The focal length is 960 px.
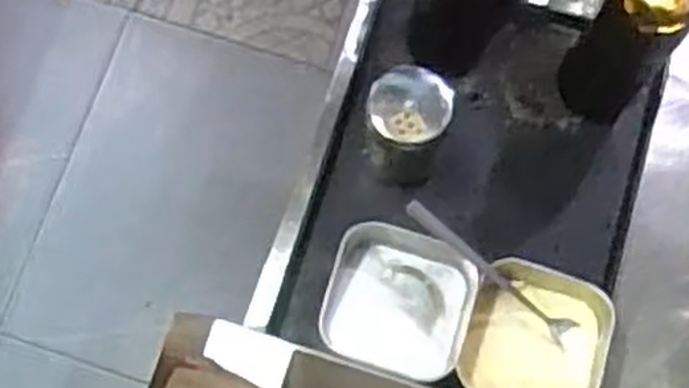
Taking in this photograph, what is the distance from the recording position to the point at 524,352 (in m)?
0.733

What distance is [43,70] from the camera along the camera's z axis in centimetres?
173.9

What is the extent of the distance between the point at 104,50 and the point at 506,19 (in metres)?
1.041

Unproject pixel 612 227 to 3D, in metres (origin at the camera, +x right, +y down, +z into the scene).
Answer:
(0.219, 0.027, 0.791)

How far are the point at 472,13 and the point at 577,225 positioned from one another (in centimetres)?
20.5

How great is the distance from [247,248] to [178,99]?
0.948 feet

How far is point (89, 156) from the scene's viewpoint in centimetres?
175.7

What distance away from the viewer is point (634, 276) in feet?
2.554

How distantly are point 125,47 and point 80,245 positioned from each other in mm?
380

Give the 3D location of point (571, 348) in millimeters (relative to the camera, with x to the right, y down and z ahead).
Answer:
(175, 120, 743)

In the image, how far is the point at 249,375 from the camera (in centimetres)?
68.3

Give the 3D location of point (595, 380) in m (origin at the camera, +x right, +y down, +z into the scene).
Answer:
(0.184, 0.137, 0.706)

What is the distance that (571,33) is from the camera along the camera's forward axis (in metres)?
0.820

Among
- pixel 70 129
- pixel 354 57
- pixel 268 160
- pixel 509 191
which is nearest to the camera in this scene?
pixel 509 191

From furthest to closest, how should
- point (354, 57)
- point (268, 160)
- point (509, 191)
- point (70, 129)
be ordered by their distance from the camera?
point (70, 129) > point (268, 160) > point (354, 57) > point (509, 191)

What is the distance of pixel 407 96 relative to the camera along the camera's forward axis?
0.702m

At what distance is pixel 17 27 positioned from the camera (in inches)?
67.45

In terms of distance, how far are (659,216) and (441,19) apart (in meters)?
0.254

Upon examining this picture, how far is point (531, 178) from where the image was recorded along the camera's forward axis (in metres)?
0.806

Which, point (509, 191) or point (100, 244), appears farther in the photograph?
point (100, 244)

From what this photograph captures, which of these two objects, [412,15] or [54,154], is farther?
[54,154]

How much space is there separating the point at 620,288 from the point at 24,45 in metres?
1.291

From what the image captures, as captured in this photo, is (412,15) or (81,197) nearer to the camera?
(412,15)
